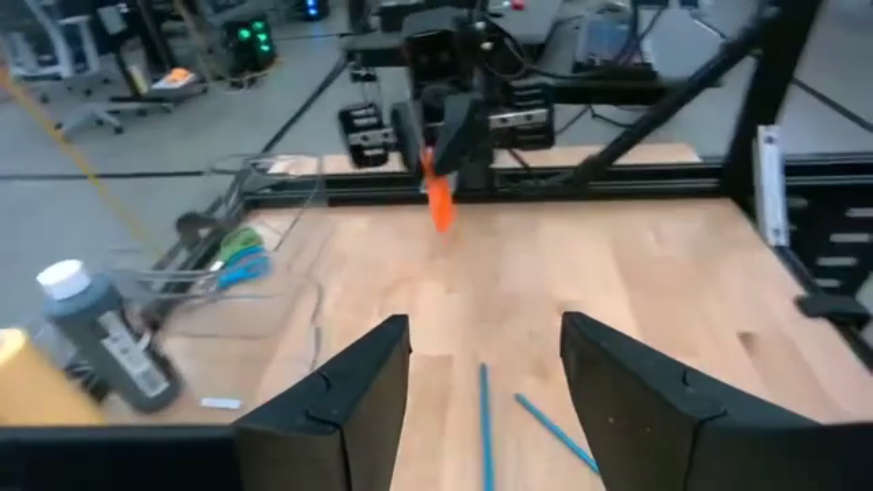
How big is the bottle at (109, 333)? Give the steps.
Actual size ~ 16.3 cm
Opposite edges: (49, 267), (170, 401)
Size in pixels = sqrt((170 - 49)**2 + (401 - 267)**2) = 181 px
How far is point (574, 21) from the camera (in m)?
1.125
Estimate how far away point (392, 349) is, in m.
0.084
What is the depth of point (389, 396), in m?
0.083
